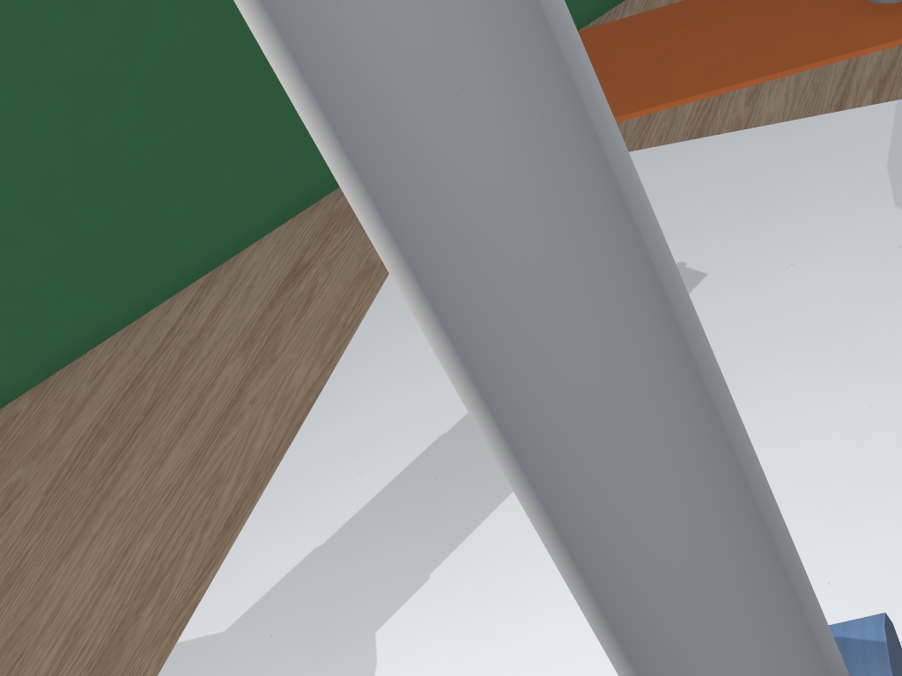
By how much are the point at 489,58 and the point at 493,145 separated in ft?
0.06

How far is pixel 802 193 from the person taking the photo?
1.24m

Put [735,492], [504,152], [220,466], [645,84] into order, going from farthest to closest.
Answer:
1. [220,466]
2. [645,84]
3. [735,492]
4. [504,152]

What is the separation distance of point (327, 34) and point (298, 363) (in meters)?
2.91

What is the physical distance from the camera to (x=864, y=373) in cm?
104.8

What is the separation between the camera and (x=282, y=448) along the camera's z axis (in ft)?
9.90

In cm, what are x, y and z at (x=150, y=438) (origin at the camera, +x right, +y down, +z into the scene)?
(-46.8, 15.7, 319.4)

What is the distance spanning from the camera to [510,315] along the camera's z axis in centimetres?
37.9

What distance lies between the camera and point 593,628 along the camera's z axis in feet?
1.55

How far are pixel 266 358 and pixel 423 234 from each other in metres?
2.94

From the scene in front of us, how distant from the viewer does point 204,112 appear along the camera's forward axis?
3.59 meters

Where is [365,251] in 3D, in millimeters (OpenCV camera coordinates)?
(-146, -148, 3501)

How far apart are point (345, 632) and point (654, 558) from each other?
598 mm

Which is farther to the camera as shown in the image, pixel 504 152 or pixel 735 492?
pixel 735 492

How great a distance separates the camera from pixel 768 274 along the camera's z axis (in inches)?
46.02

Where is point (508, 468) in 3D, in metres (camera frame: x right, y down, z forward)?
(0.012, 0.027, 0.426)

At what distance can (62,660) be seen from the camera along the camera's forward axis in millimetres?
2739

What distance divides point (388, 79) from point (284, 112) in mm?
3373

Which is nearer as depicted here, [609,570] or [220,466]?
[609,570]

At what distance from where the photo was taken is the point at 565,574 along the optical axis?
17.93 inches

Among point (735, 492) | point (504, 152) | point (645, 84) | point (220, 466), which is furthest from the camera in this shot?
point (220, 466)

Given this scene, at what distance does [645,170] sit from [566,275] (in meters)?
0.98

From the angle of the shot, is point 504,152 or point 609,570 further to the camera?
point 609,570
